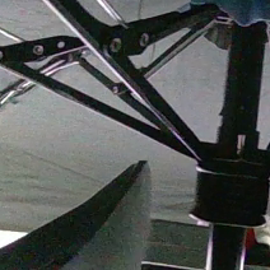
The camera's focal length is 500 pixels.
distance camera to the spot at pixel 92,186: 34.7 centimeters.
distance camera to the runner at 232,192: 12.7 centimeters.
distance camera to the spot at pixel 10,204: 35.6 centimeters.
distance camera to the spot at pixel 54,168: 33.9 centimeters.
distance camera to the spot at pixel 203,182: 13.1 centimeters.
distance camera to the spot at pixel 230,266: 13.0 centimeters.
